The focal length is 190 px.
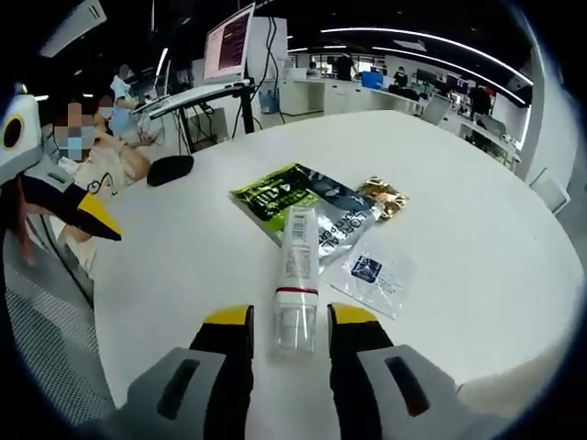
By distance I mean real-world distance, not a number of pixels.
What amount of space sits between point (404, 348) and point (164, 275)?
0.660 feet

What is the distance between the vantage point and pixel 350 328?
0.079 meters

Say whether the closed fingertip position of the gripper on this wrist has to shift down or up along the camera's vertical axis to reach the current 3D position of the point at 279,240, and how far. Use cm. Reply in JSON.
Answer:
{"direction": "up", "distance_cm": 3.6}

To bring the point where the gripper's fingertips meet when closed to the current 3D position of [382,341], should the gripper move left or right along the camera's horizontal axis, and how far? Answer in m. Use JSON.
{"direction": "right", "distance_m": 0.027}

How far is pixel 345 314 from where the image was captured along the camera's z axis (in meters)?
0.091

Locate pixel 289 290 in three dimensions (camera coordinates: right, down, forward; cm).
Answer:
(-0.1, 4.4, 11.9)

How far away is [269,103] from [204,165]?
3672 millimetres

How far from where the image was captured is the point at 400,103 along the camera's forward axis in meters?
1.844

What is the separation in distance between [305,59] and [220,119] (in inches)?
152.77

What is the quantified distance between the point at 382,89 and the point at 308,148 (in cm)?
248.3

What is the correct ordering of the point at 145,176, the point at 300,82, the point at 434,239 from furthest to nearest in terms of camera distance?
1. the point at 300,82
2. the point at 145,176
3. the point at 434,239

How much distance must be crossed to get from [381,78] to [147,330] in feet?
9.671

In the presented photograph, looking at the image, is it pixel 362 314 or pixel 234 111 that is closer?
pixel 362 314

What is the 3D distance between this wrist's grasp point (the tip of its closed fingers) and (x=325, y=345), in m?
0.037

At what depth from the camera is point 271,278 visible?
160 mm

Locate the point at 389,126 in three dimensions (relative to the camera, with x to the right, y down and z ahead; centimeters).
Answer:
(31.8, -30.6, 51.3)

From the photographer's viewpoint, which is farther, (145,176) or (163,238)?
(145,176)

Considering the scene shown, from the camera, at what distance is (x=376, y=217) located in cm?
20.1

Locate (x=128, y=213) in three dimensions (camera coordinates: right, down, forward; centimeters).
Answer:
(-26.6, -1.3, 23.7)

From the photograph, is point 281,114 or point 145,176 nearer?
point 145,176

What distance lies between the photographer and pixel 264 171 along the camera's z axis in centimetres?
29.2

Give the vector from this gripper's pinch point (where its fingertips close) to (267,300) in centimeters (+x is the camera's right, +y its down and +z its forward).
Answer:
(-3.0, 0.8, 1.7)

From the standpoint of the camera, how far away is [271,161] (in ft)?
1.037

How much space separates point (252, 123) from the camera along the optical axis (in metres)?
0.644

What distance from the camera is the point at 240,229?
0.668 ft

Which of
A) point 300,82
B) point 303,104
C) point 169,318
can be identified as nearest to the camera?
point 169,318

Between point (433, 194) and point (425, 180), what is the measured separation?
0.043 m
